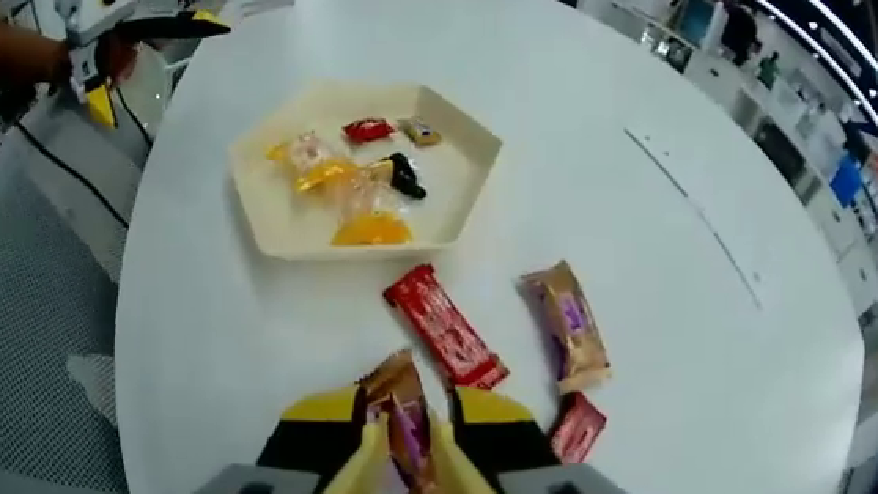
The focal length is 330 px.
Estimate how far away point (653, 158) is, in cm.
32.2
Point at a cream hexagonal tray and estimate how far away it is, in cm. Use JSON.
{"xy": [460, 161], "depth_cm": 27.3}
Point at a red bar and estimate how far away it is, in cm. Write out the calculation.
Position in the image: (444, 326)
Edges: (426, 347), (464, 319)
Apparent size = sqrt((464 - 426)^2 + (347 - 319)^2) = 47 px
Actual size ≈ 2.7 cm
Depth = focal length * actual size / apparent size = 330 * 2.7 / 47 = 19.0 cm
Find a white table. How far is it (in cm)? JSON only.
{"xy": [653, 252], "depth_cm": 23.7}
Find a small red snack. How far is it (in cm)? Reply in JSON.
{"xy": [578, 425], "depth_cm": 14.7}
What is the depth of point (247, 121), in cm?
31.6
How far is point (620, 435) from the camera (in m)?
0.151
